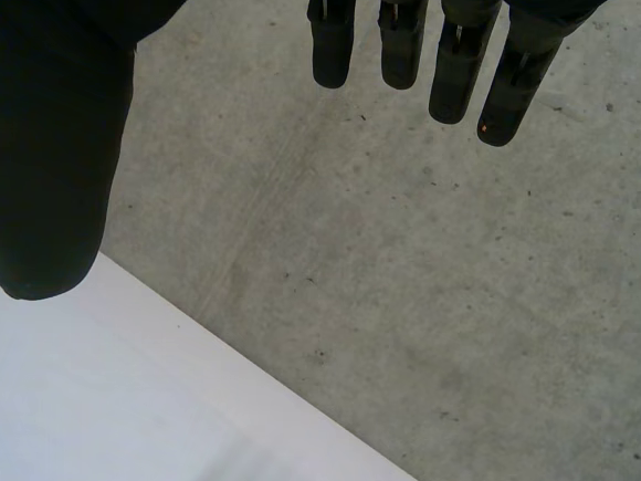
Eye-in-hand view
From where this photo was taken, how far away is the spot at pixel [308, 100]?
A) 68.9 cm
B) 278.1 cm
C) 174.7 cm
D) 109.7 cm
A
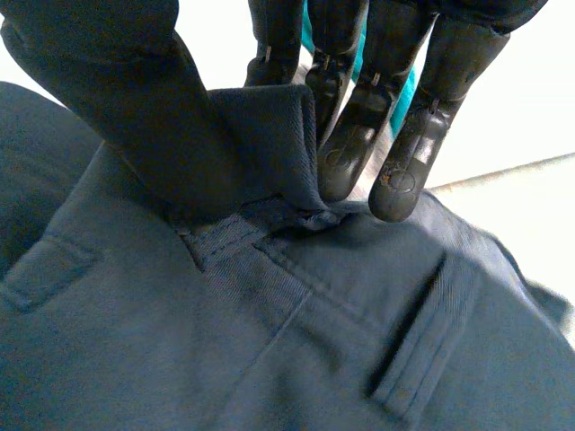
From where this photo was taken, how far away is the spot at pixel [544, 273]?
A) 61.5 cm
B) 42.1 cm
A
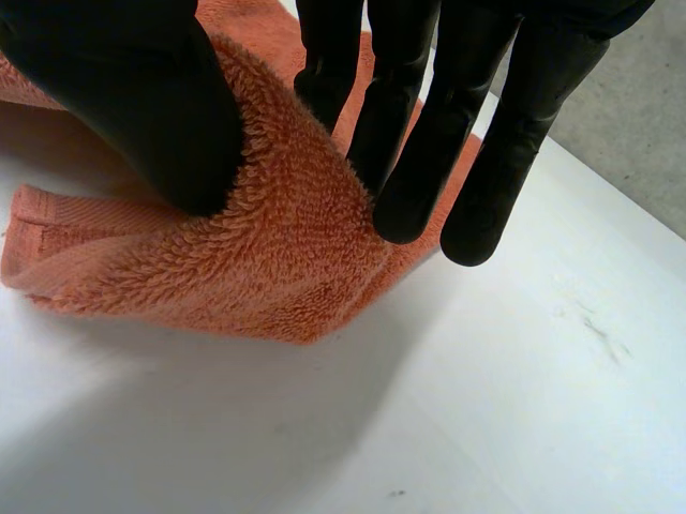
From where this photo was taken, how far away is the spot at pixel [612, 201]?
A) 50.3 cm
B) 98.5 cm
A
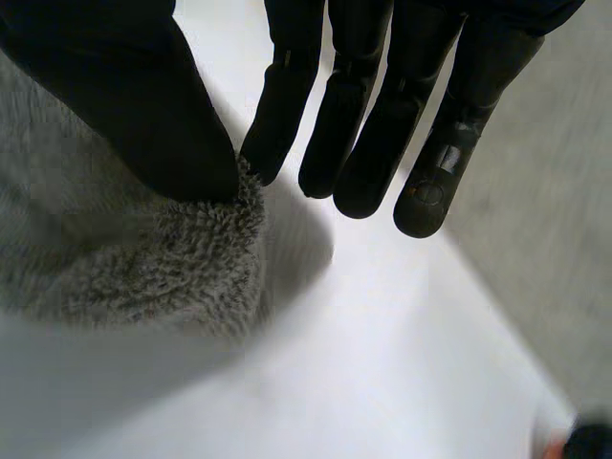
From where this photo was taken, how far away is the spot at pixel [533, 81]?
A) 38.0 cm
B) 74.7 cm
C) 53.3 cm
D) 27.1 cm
C
